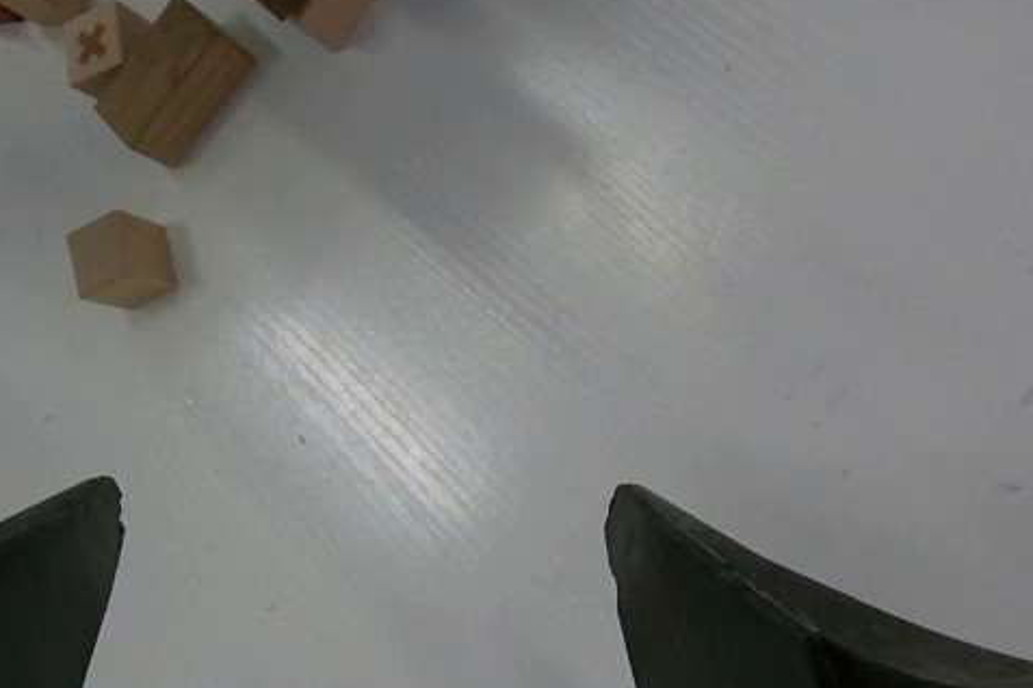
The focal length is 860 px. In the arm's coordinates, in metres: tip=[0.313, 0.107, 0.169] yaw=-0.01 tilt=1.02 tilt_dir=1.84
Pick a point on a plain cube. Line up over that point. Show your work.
Plain cube: pixel (122, 254)
Where the gripper would land: (574, 487)
Offset right in the picture ≈ -0.176 m
Offset up in the picture ≈ 0.093 m
Picture right, in the arm's axes = (cos(yaw), sin(yaw)) = (cos(-0.01), sin(-0.01)) = (1.000, -0.010)
Picture up, in the arm's axes = (-sin(yaw), cos(yaw)) = (0.010, 1.000)
Move = offset right × picture right + offset up × picture up = -0.176 × (1.000, -0.010) + 0.093 × (0.010, 1.000) = (-0.175, 0.095) m
Goal = tip + move = (0.313, 0.107) + (-0.175, 0.095) = (0.138, 0.202) m
Distance to move = √((-0.175)² + 0.095²) = 0.199 m
Lined up before the move (within 0.02 m)? 0.199 ≥ 0.02, so no
